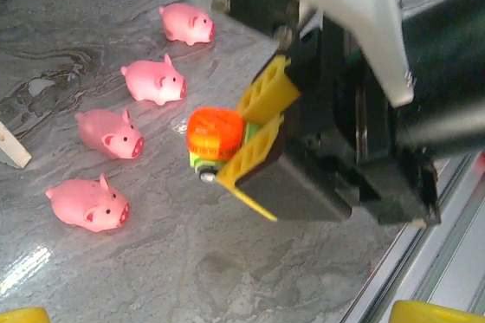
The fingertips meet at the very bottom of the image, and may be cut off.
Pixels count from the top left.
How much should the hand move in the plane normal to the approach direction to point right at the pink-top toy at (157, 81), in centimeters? Left 4.5 centimeters; up 3.9 centimeters
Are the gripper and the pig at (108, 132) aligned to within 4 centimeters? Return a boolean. False
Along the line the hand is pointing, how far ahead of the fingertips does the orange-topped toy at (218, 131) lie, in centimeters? About 10.2 centimeters
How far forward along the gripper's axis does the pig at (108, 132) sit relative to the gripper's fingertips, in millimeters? About 158 millimeters
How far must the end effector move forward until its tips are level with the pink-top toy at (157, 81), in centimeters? About 19.6 centimeters
